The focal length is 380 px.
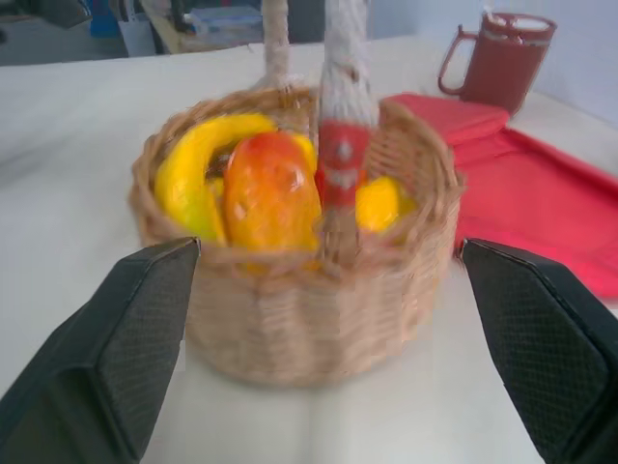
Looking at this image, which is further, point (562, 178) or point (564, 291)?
point (562, 178)

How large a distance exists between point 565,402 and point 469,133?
0.385 metres

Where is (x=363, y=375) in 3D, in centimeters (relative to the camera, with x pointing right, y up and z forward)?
(3.5, -8.5, 22.3)

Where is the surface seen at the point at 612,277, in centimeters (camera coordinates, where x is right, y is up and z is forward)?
(21.5, -3.2, 26.2)

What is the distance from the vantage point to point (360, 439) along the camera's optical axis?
0.647 feet

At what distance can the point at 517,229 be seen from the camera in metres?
0.316

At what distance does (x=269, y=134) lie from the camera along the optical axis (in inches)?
9.07

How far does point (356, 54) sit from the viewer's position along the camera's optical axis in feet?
0.333

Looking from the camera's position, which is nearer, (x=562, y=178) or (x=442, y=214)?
(x=442, y=214)

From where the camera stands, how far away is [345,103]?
105 mm

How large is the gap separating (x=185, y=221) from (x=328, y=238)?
9.9cm

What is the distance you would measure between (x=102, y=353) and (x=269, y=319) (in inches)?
4.25

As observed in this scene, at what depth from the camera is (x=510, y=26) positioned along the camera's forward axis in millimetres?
429

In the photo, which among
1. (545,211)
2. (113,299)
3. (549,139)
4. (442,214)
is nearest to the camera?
(113,299)

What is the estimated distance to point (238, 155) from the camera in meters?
0.219

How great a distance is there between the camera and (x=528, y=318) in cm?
7.3

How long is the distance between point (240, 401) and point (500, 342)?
0.540 feet

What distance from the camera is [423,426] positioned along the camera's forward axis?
201 mm

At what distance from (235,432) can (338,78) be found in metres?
0.180

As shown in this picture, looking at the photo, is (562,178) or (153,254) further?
(562,178)

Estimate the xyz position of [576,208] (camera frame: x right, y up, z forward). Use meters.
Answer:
(0.246, 0.021, 0.339)

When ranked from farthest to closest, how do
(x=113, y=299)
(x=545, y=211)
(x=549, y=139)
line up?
(x=549, y=139) → (x=545, y=211) → (x=113, y=299)

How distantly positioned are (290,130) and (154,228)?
0.458 ft
